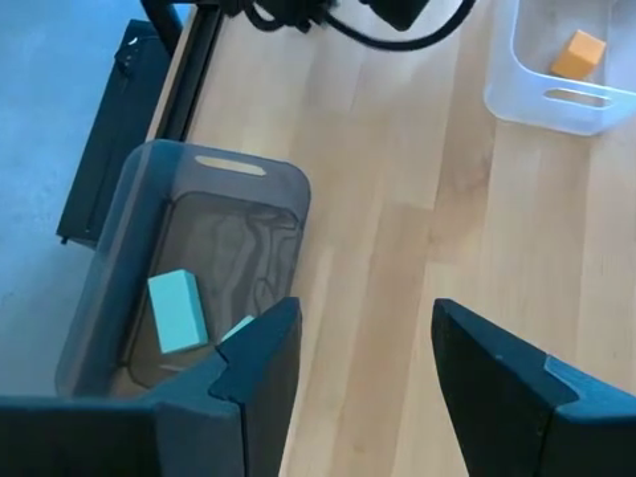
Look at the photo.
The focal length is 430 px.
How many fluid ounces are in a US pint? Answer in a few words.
16 fluid ounces
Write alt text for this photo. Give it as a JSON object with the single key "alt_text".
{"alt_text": "Dark gripper fingers over a wooden table with two translucent bins holding colored blocks"}
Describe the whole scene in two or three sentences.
A wooden tabletop is seen from above, with dark gripper fingers reaching in from the bottom edge. A grey translucent bin on the left holds teal blocks, and a clear bin at the upper right holds an orange block. Black equipment and a cable are at the top, and a blue-grey floor shows on the left.
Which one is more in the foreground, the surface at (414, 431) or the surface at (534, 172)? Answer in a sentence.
The surface at (414, 431) is nearer.
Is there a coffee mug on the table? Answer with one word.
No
